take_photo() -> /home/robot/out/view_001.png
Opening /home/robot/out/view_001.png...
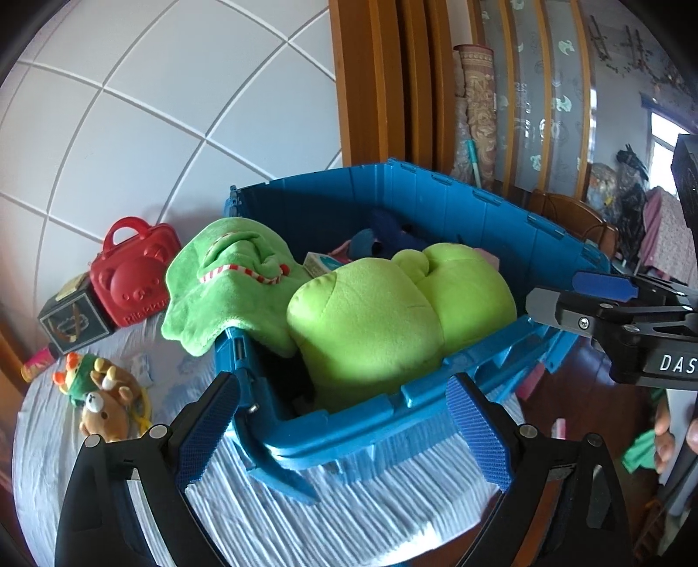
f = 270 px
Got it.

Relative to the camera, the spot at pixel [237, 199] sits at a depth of 45.1 cm.
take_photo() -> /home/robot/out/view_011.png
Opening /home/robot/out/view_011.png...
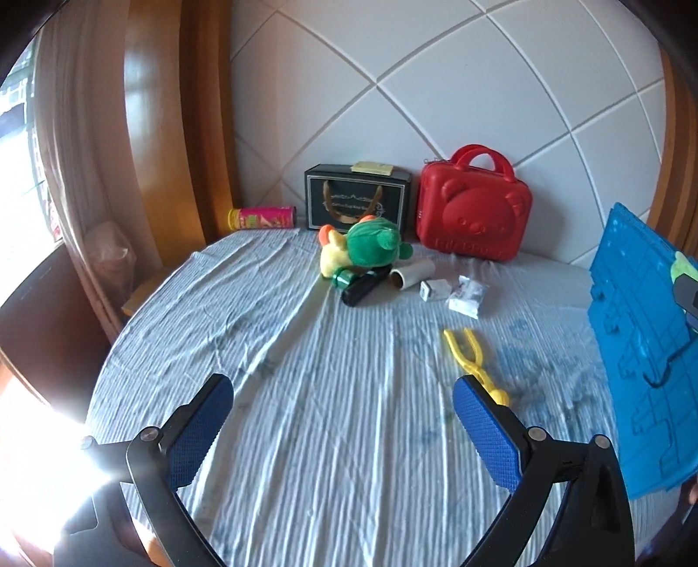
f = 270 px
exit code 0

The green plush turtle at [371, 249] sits 50.0 cm from the camera.
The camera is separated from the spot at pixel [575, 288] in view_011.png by 58.8 cm.
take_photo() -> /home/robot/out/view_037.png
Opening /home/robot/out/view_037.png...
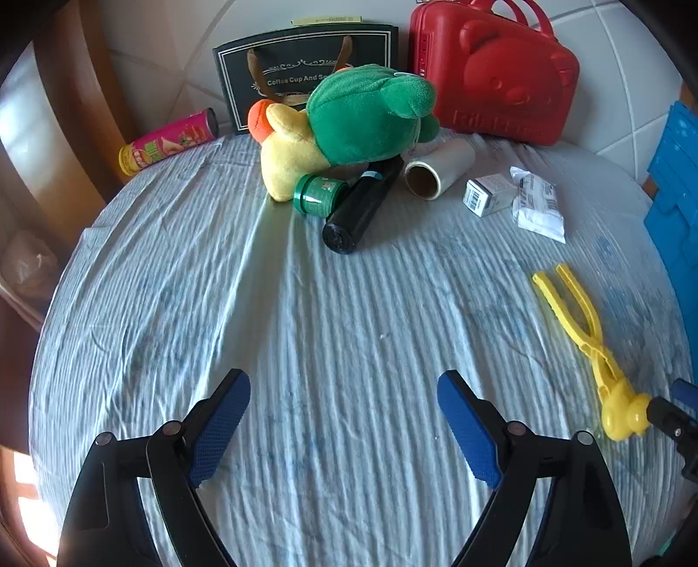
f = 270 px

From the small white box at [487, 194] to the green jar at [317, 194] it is 17.2 cm.
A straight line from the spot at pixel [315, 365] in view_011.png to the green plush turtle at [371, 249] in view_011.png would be 23.6 cm long.
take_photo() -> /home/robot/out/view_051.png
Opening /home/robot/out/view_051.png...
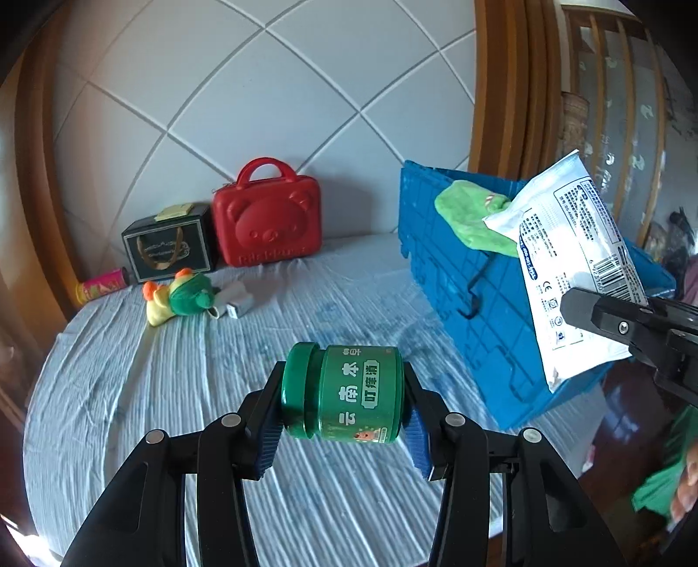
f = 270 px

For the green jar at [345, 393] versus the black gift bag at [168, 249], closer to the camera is the green jar.
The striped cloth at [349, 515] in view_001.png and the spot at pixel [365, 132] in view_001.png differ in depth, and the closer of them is the striped cloth at [349, 515] in view_001.png.
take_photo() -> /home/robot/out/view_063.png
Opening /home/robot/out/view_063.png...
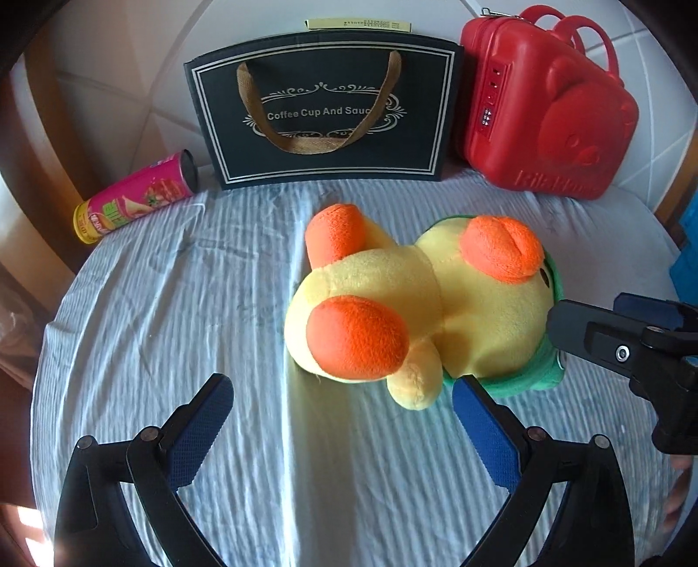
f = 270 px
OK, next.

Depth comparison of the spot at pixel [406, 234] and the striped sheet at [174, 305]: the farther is the spot at pixel [406, 234].
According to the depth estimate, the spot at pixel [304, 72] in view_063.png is 18.6 cm from the camera.
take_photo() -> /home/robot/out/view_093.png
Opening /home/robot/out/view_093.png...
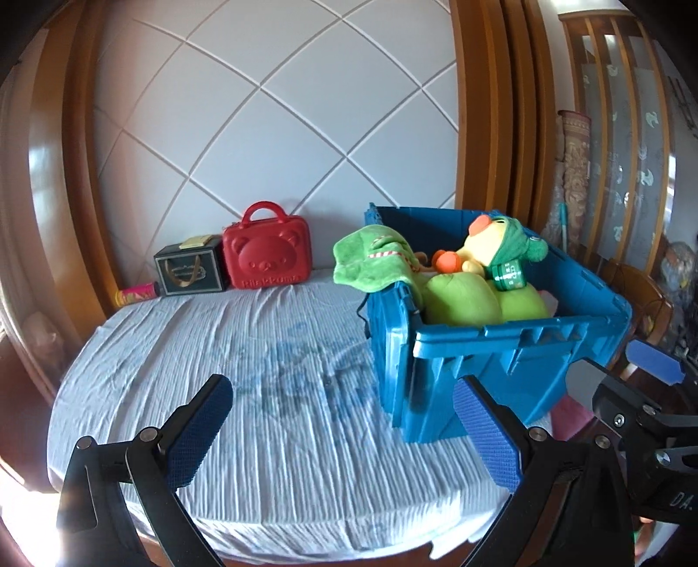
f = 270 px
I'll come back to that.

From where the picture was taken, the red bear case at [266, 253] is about 85.2 cm away.
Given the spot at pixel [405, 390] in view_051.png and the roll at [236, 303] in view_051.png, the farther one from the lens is the roll at [236, 303] in view_051.png.
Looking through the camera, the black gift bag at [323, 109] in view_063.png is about 22.4 cm away.
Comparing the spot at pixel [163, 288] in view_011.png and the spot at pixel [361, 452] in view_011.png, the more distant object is the spot at pixel [163, 288] in view_011.png.
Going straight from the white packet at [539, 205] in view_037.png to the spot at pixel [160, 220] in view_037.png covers 47.6 cm.
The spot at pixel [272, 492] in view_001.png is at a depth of 32.1 cm.
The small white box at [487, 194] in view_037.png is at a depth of 23.5 cm.
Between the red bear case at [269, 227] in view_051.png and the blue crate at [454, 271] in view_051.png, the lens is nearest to the blue crate.
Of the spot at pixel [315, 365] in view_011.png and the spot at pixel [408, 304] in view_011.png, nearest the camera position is the spot at pixel [315, 365] in view_011.png.
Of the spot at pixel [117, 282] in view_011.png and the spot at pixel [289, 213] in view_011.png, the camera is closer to the spot at pixel [289, 213] in view_011.png.
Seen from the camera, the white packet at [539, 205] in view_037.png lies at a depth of 24.5 cm.
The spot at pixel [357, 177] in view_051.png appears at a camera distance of 84.1 cm.
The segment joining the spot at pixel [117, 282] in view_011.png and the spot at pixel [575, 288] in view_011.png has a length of 186.7 cm.
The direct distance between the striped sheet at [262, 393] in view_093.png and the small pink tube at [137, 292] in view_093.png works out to 76.7 cm.
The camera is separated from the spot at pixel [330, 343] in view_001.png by 16.4 cm.
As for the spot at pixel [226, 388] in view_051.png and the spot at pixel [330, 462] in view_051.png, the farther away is the spot at pixel [226, 388] in view_051.png.
